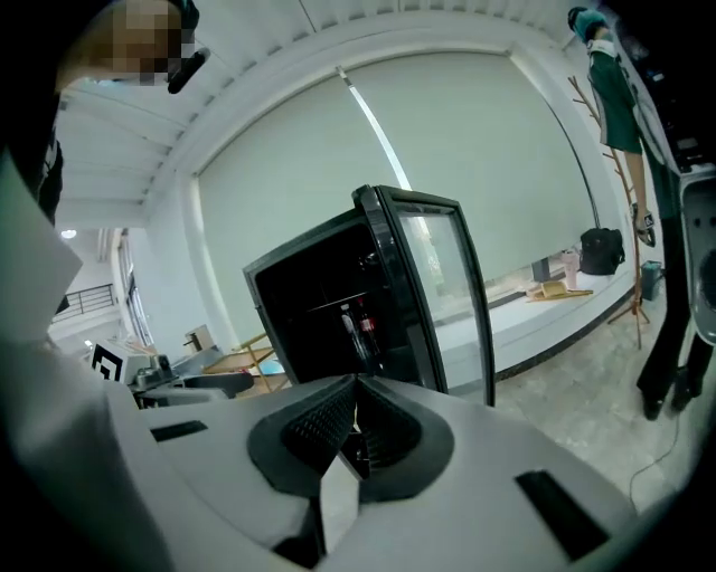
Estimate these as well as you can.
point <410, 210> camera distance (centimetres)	30.4
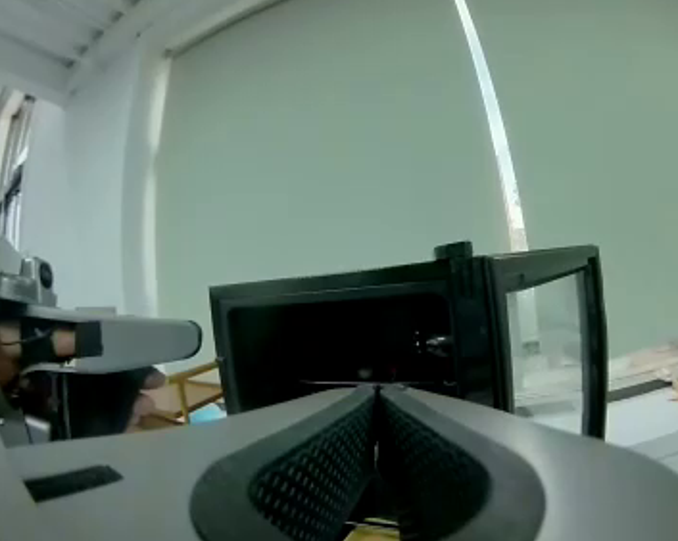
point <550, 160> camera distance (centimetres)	82.6
